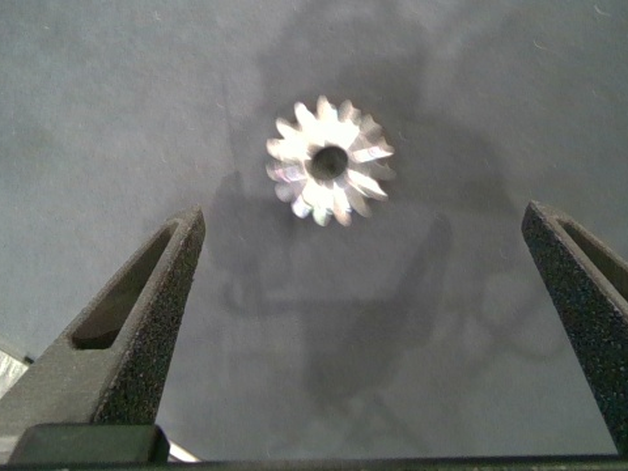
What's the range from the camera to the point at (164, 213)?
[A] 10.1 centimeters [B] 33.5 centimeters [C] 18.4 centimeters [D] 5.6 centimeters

C

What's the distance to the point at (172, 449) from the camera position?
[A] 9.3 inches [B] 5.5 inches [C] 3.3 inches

A

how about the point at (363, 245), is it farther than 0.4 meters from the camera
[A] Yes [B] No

B

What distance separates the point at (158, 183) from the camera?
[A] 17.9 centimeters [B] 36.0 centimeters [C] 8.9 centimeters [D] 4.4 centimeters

A

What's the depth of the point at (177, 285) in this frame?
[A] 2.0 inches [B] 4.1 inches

B

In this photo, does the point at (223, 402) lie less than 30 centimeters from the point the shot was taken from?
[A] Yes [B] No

A

